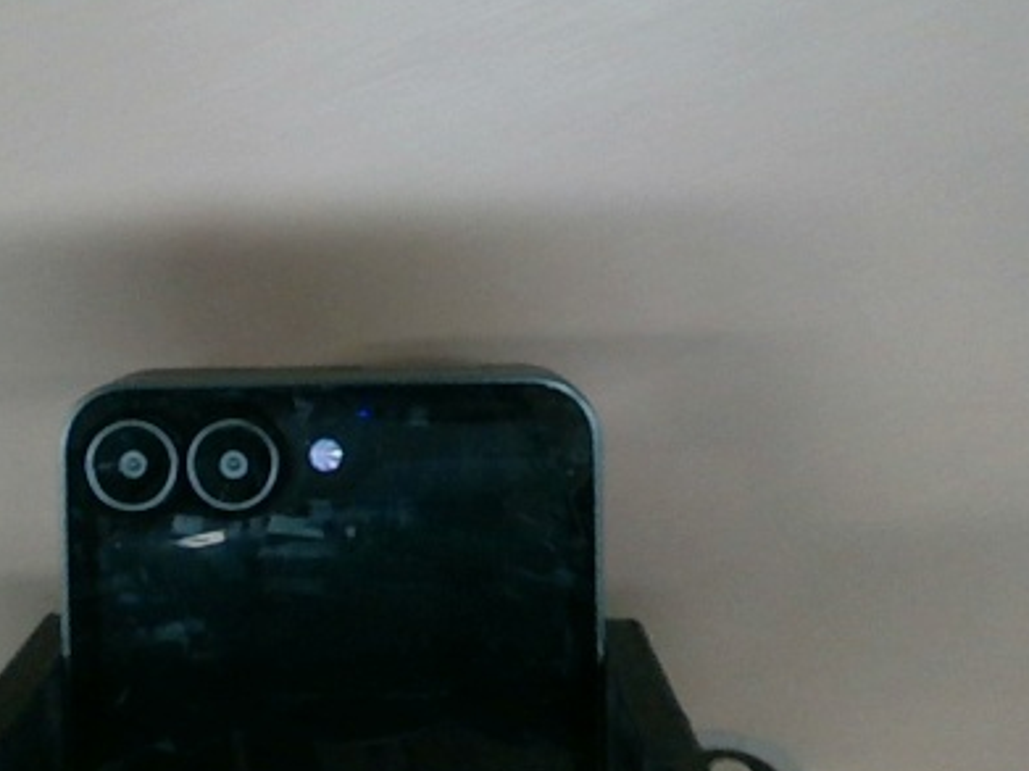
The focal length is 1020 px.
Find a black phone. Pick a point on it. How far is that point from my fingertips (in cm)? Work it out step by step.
Where the fingertips would meet: at (341, 654), depth ≈ 16.4 cm
Black phone: at (335, 588), depth ≈ 13.1 cm
Forward = object depth - fingertip depth = 13.1 - 16.4 = -3.3 cm
Right of the fingertips ≈ 0.1 cm
Down from the fingertips ≈ -2.1 cm
Distance = √(forward² + right² + down²) = √((-3.3)² + 0.1² + (-2.1)²) = 3.9 cm
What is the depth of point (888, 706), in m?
0.19
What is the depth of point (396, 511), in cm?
13.1
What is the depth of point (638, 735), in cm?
12.1
